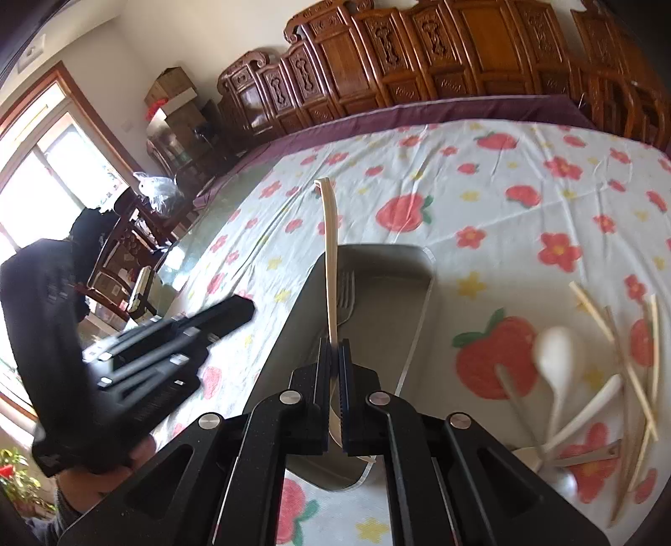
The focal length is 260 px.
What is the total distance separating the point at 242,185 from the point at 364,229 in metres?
0.571

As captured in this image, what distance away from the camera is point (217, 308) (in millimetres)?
156

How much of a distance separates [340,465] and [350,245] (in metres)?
0.208

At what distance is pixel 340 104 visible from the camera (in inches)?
43.02

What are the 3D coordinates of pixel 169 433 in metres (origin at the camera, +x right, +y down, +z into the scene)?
(-0.247, 0.224, 0.281)

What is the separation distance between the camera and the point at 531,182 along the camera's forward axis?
0.259 metres

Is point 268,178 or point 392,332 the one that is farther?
point 268,178

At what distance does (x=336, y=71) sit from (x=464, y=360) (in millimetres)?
1353

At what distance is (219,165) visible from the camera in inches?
60.25

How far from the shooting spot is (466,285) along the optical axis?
232 millimetres

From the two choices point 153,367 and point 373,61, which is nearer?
point 153,367

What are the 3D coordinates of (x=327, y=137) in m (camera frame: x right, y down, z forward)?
(-0.028, -0.636, 1.000)

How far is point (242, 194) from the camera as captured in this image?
68.3cm

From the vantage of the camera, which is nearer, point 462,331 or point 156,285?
point 462,331

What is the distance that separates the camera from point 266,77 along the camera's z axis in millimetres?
1134

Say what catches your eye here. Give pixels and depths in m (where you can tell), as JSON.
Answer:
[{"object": "metal tray", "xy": [415, 294], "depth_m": 0.250}, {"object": "white spoon", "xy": [329, 256]}]

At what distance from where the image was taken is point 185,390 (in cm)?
8.8

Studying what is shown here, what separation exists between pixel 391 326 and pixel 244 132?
183.1 centimetres
